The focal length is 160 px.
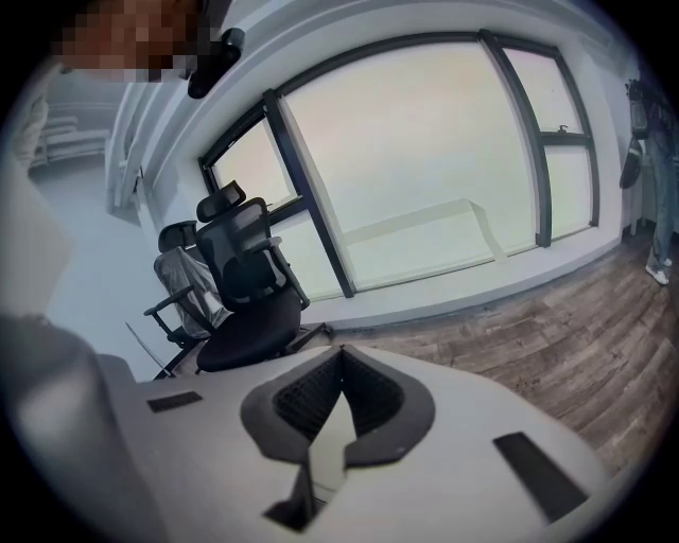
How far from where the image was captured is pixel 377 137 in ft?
2.797

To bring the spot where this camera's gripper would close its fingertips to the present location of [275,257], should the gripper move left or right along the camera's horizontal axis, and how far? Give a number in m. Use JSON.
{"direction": "left", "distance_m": 0.259}

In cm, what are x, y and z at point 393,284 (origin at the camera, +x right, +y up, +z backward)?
(41.4, -14.4, -121.3)

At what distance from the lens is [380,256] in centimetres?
118.4

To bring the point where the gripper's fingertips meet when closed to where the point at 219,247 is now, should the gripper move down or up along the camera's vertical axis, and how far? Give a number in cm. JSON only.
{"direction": "up", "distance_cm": 16.8}

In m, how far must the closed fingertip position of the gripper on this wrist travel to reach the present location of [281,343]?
0.506

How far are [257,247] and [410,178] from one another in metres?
0.983

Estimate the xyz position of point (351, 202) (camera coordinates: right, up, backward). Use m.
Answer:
(0.080, 0.453, -1.074)

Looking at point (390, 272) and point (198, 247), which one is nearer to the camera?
point (198, 247)

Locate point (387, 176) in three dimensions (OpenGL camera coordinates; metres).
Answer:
(0.311, 0.589, -0.945)

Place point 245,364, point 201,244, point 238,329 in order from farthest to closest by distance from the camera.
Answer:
point 201,244, point 238,329, point 245,364

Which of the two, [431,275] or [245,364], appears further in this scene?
[431,275]

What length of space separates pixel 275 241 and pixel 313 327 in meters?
0.716

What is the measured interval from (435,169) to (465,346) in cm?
104.1

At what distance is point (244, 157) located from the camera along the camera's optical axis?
1.075 meters

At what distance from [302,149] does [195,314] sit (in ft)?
4.057

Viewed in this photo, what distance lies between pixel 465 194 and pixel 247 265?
1.462 m

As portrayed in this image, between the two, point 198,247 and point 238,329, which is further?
point 198,247

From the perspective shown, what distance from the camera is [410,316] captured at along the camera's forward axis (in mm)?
919

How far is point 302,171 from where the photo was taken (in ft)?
3.188

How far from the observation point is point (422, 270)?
3.756 feet

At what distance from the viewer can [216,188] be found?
4.036 ft

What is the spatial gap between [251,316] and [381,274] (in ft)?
3.110

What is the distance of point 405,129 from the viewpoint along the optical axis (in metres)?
0.788

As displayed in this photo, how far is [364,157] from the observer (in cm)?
92.8

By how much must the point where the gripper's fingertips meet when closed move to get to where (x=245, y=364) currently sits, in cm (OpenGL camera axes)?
(-33.8, -30.5, -37.3)

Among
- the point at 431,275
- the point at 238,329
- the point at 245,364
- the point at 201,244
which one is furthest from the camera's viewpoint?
the point at 431,275
